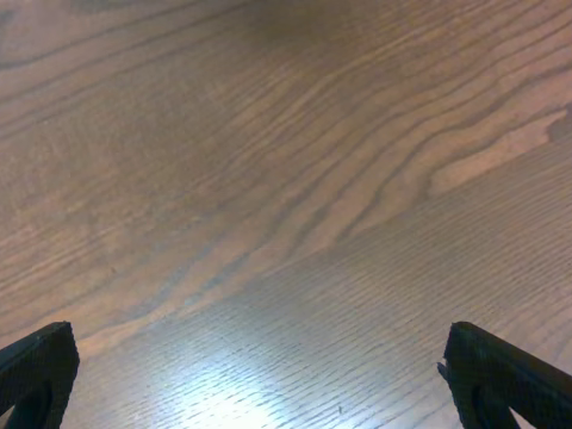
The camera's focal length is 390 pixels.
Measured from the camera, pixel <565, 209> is 31.4 cm away.
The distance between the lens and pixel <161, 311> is 30.4 cm.
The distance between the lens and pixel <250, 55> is 30.8 cm.
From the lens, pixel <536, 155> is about 31.3 cm away.
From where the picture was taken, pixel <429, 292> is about 31.1 cm away.
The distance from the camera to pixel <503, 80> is 31.3 cm.
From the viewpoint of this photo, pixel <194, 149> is 30.6 cm away.
